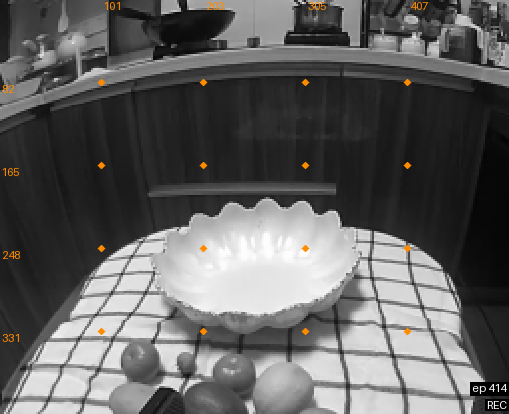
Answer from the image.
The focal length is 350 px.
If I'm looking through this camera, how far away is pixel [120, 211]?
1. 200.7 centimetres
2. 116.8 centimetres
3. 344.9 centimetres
2.
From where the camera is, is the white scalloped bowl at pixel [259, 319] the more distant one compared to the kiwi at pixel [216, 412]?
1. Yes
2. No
1.
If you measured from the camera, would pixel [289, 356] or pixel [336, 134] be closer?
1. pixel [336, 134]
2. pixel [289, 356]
2.
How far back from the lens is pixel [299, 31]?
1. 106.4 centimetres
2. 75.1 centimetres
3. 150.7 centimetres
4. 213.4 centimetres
1.
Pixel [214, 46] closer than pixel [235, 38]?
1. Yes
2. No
1.
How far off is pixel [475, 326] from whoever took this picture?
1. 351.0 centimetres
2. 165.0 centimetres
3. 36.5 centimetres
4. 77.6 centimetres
4.
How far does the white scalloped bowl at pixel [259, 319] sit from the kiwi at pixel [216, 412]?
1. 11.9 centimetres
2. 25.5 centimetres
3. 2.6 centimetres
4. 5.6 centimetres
1.
